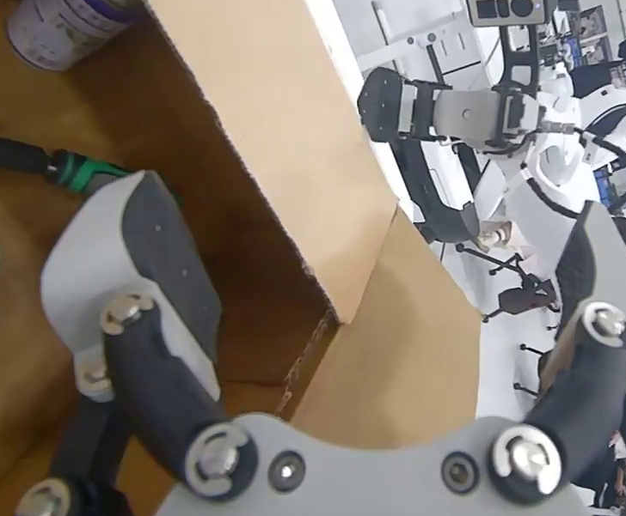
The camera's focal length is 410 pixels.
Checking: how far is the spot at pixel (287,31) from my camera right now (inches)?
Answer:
8.0
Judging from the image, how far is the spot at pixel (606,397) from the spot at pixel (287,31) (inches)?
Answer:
8.2
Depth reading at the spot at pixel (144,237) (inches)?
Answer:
3.7
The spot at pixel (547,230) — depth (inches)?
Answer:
14.9
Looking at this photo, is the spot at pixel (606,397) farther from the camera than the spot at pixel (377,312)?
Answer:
no
